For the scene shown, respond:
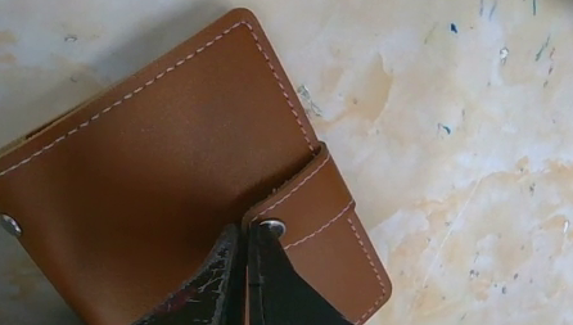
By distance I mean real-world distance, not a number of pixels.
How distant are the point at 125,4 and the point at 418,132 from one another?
10.5cm

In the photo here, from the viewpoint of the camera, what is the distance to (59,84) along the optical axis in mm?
136

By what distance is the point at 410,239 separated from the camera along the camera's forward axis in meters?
0.20

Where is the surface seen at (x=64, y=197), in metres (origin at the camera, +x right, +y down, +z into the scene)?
(-0.054, 0.008, 0.134)

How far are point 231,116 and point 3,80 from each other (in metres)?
0.06

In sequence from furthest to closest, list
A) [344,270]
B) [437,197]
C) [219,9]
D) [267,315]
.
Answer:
1. [437,197]
2. [344,270]
3. [219,9]
4. [267,315]

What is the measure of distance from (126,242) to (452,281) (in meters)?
0.13

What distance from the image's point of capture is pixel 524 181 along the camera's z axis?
0.722 feet

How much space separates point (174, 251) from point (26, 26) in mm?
67

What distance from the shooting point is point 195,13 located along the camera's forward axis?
14.8 centimetres

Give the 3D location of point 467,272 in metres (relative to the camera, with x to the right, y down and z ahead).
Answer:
(0.069, 0.043, 0.217)

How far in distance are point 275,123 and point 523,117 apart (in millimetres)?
111

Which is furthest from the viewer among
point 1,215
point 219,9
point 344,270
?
point 344,270

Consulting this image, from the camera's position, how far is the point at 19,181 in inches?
5.09

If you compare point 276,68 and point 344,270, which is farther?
point 344,270

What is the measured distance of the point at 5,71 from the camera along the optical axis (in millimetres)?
130

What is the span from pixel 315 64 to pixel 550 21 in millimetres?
100

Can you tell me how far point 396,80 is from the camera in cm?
18.2

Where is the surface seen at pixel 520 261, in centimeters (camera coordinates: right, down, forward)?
(9.5, 4.0, 23.0)

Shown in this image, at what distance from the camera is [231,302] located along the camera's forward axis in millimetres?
96

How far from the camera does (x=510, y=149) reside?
0.21 meters
